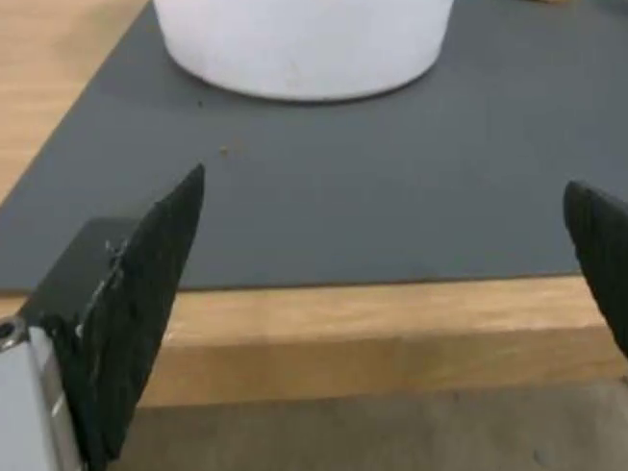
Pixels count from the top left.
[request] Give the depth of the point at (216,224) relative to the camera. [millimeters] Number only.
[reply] 188
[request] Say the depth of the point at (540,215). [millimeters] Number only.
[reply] 193
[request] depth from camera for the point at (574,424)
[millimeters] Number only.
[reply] 1045
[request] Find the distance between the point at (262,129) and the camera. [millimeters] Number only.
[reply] 238
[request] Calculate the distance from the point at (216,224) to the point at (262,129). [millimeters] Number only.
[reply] 63
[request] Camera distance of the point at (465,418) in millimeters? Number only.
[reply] 1060
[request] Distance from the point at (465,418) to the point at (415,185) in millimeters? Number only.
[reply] 960
